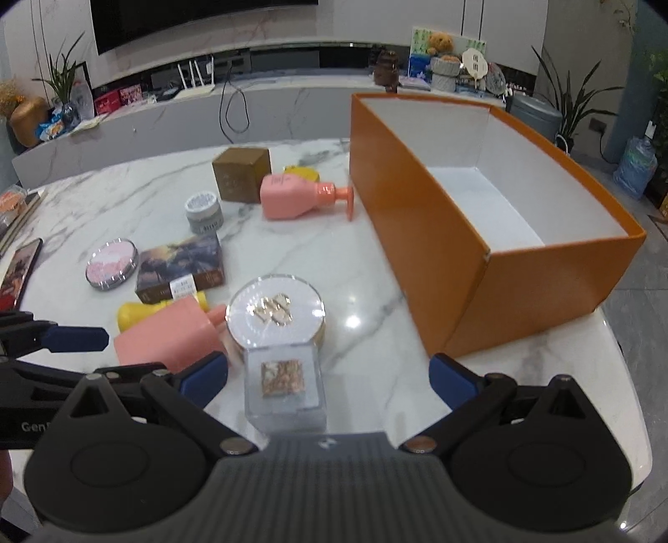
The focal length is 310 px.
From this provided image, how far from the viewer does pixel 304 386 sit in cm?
17.2

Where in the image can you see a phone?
(19, 272)

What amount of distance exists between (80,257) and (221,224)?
0.210 meters

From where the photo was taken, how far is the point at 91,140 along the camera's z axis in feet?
4.085

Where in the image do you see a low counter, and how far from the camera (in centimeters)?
(167,125), 125.7 centimeters

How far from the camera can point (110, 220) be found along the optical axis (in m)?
0.369

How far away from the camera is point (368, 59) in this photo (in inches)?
52.10

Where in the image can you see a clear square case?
(286,384)

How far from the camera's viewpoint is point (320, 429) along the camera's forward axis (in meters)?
0.190

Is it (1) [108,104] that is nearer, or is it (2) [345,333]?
(2) [345,333]

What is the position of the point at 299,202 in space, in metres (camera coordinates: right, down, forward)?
(-0.034, -0.085, 0.334)

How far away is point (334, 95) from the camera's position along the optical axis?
3.898 feet

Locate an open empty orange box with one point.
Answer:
[480,226]

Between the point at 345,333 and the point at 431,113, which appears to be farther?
the point at 431,113

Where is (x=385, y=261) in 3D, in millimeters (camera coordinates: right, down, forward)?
(54, -19, 304)

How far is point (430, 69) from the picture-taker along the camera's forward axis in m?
1.223

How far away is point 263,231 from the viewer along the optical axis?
33.8cm

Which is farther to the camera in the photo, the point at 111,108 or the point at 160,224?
the point at 111,108

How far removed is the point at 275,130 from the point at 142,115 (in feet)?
2.313

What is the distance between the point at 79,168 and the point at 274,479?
7.044ft

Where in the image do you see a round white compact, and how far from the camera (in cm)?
(276, 313), 22.9 cm

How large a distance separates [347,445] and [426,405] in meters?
0.176
